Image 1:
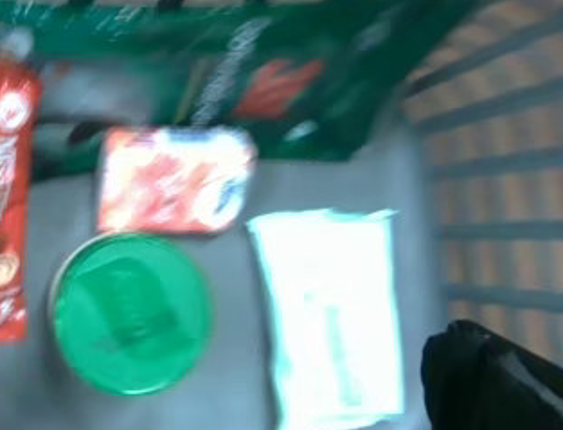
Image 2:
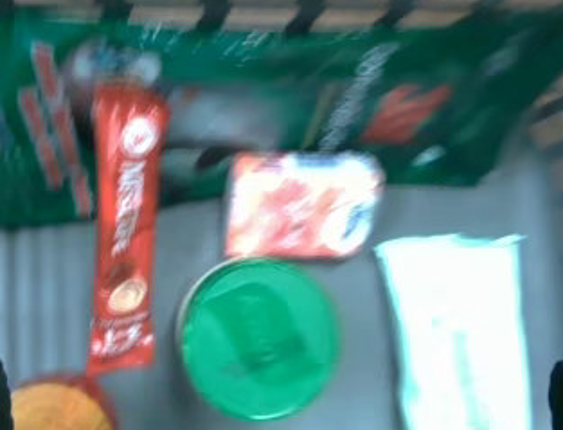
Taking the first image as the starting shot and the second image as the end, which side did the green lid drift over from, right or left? left
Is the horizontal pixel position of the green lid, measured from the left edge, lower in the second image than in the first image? no
